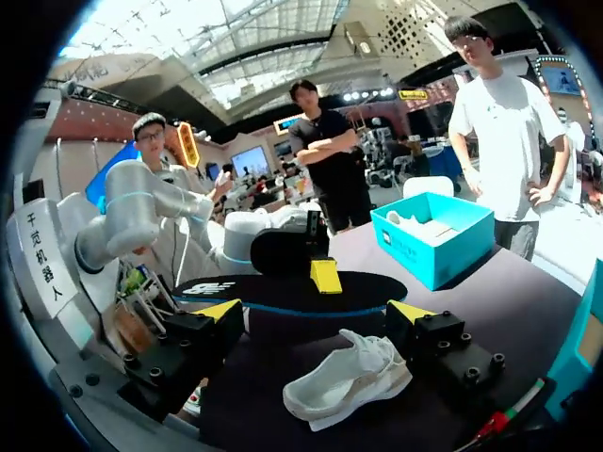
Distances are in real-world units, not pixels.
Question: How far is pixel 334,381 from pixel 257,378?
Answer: Around 0.22 metres.

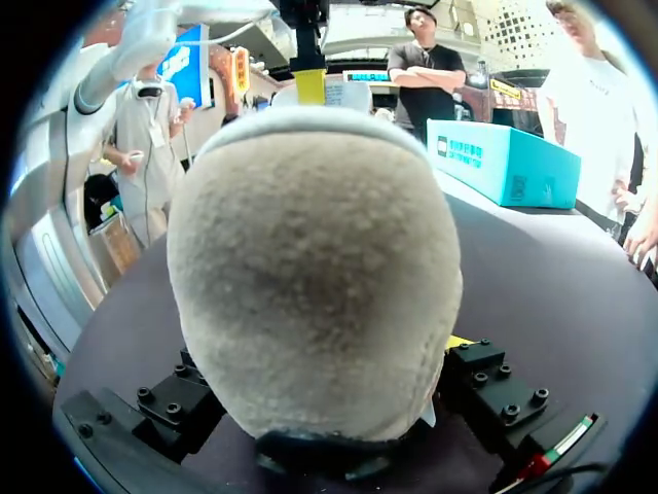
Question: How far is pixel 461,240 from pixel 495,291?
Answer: Around 0.09 metres.

